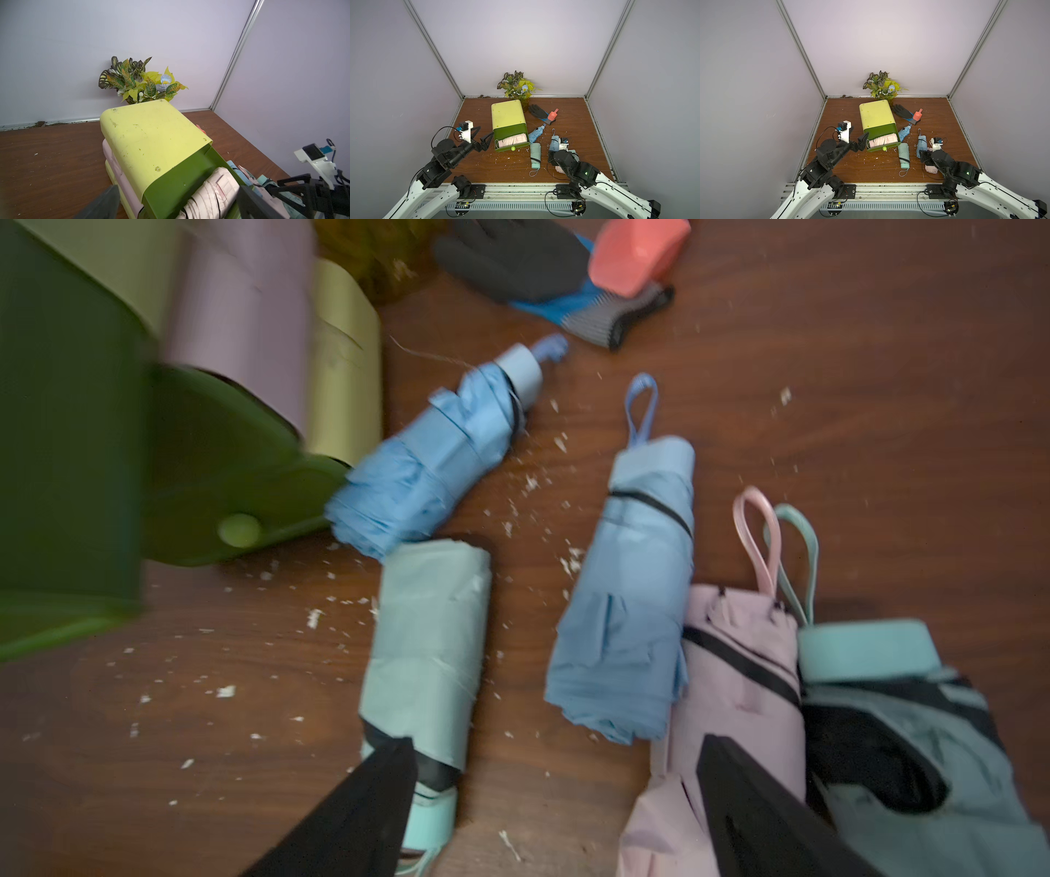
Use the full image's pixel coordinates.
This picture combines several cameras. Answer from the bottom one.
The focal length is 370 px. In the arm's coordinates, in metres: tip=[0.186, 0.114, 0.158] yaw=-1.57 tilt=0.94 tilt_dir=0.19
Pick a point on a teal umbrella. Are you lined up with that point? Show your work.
Teal umbrella: at (908, 720)
Where the gripper would land if lowered vertically: (602, 752)
Error right in the picture ≈ 0.131 m
Error up in the picture ≈ 0.012 m
Picture right, in the arm's axes = (cos(yaw), sin(yaw)) = (cos(-1.57), sin(-1.57)) = (0.001, -1.000)
Picture up, in the arm's axes = (-sin(yaw), cos(yaw)) = (1.000, 0.001)
Move = error right × picture right + error up × picture up = 0.131 × (0.001, -1.000) + 0.012 × (1.000, 0.001) = (0.012, -0.131) m
Target = tip + move = (0.186, 0.114) + (0.012, -0.131) = (0.198, -0.017) m
Length of the move = √(0.012² + (-0.131)²) = 0.132 m
Lined up (within 0.02 m)? 0.132 ≥ 0.02, so no
